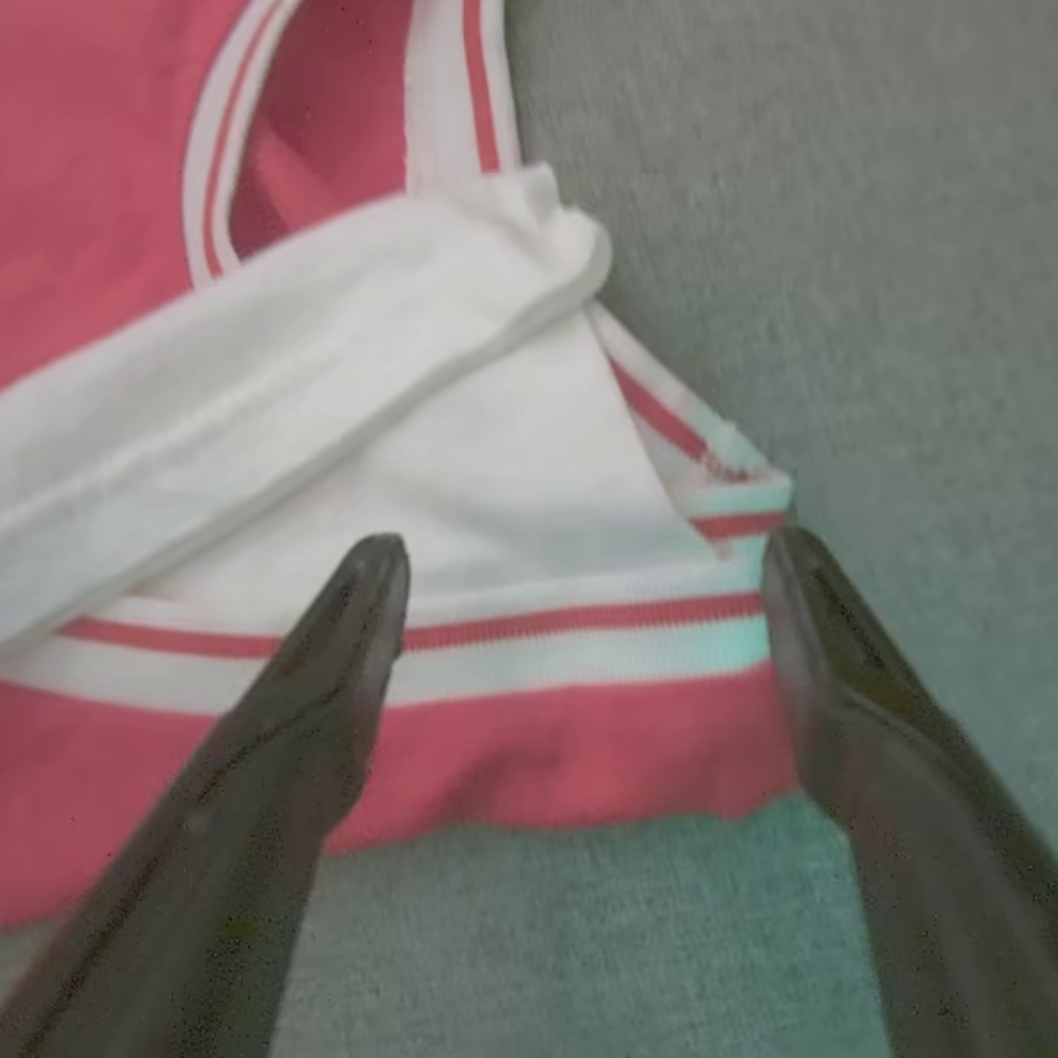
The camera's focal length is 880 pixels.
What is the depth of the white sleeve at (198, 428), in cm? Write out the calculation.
Physical size ≈ 3.7 cm
Opposite edges: (141, 320), (249, 523)
Size in pixels = √((249 − 141)² + (523 − 320)²) = 230 px
Depth = focal length × physical size ÷ size in pixels = 880 × 3.7 ÷ 230 = 14.2 cm
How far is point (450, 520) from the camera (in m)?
0.136
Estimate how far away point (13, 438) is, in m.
0.137
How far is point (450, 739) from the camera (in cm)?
13.4
